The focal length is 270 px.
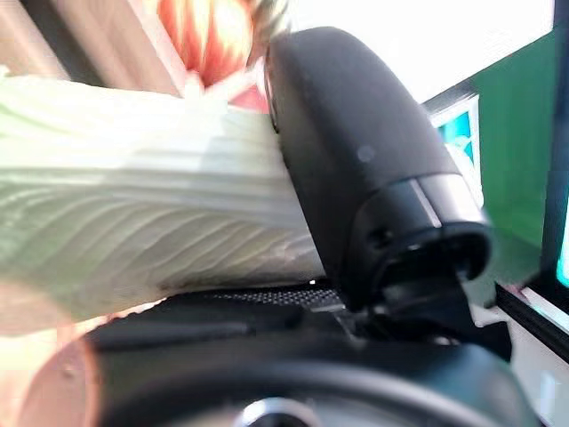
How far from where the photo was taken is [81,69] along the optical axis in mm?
330

